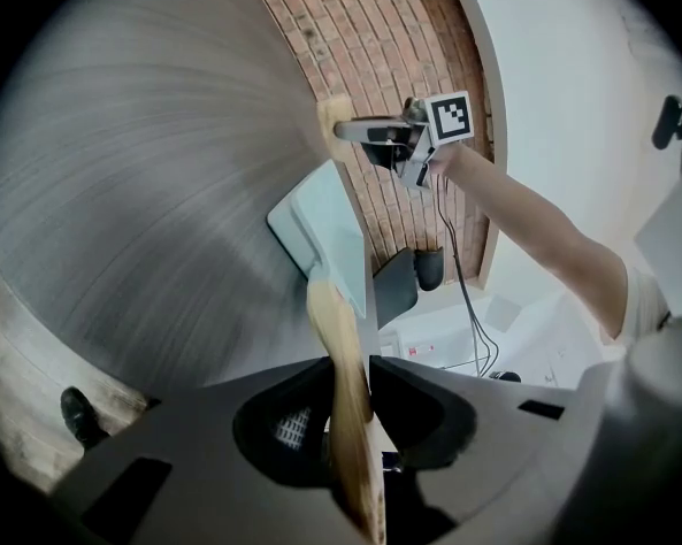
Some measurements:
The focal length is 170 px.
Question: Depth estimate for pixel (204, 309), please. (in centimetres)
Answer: 6.8cm

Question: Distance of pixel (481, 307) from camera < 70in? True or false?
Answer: True

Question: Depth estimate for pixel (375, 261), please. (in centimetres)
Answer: 103.0cm

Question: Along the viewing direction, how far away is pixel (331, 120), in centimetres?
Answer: 20.1cm

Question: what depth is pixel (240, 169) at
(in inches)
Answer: 4.2in

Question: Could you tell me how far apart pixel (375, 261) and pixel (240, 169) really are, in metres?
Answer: 0.964m

